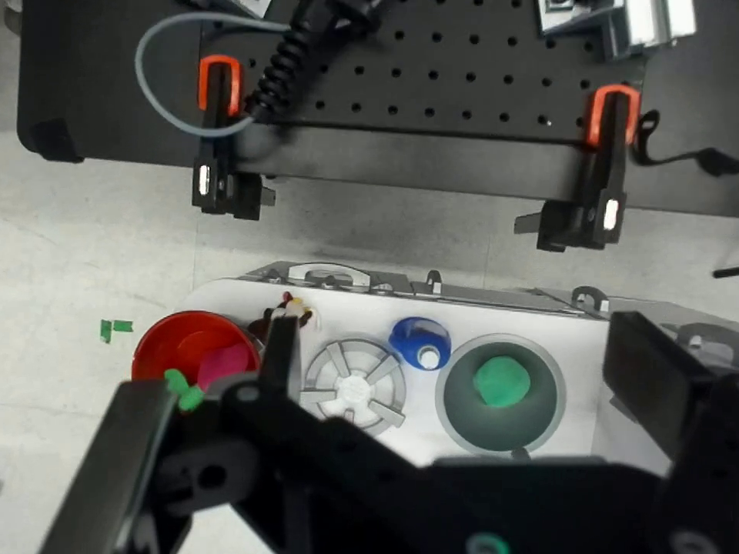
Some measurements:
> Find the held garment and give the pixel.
I can't see the held garment here.
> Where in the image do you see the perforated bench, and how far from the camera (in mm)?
(412, 92), 394 mm
